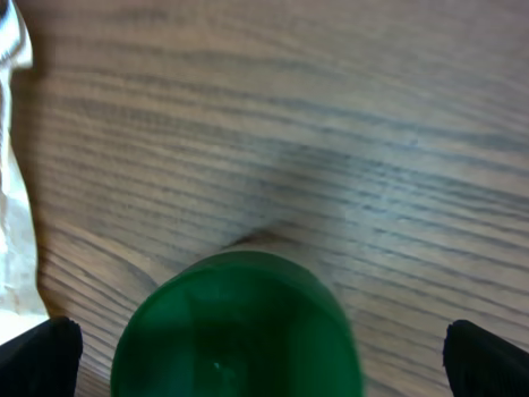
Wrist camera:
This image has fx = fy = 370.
[request] Left/right offset of the green-lidded container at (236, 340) with respect to the end effector? Give it in centimeters.
[reply] 0.8 cm left
